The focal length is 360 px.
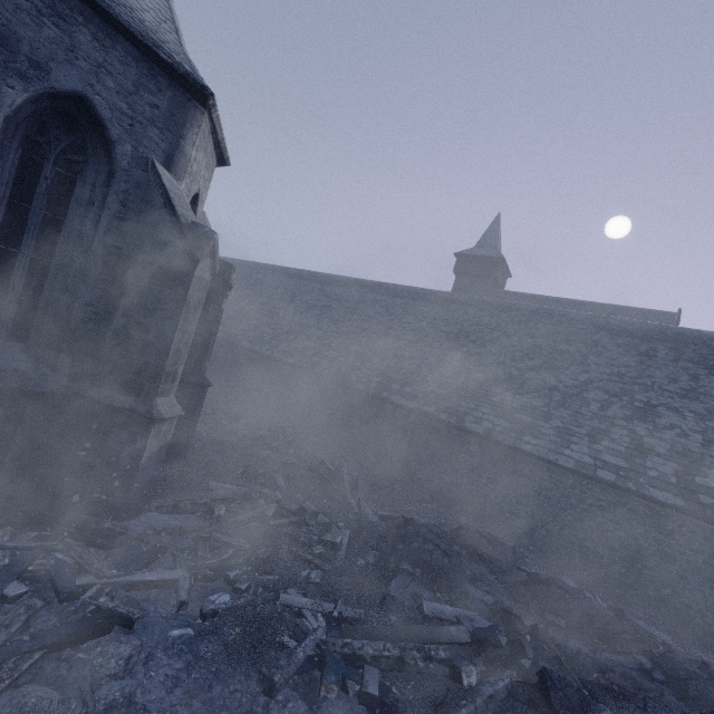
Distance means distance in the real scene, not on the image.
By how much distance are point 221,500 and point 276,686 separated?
385cm

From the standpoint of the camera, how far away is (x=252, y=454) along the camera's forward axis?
11133mm

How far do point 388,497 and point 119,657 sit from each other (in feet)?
25.6

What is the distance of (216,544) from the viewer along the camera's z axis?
6430 millimetres

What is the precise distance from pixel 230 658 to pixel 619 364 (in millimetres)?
14948

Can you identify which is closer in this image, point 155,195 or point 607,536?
point 155,195

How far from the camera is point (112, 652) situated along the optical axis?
4.08 metres

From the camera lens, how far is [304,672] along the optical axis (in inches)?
183

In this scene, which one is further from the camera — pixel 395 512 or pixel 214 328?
pixel 395 512

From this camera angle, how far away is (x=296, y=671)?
4.46 metres

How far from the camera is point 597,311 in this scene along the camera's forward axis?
26625mm

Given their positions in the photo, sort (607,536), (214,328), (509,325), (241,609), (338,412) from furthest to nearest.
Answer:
(509,325)
(338,412)
(607,536)
(214,328)
(241,609)

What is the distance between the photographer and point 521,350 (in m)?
15.0

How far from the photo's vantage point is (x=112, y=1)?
4.73 m

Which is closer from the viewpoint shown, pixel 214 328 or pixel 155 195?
pixel 155 195

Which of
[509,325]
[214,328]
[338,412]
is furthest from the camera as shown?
[509,325]

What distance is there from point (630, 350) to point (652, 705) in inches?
472

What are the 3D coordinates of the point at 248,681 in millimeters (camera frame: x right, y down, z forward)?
(-1293, 3851, 4242)

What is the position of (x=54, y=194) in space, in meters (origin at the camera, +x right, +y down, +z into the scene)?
(-4.40, -2.36, 5.19)

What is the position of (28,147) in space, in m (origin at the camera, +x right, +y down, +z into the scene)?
(-4.47, -2.85, 4.86)

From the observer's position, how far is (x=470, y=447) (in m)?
12.1

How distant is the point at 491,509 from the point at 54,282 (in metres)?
12.3

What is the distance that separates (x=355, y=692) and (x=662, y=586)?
30.1ft
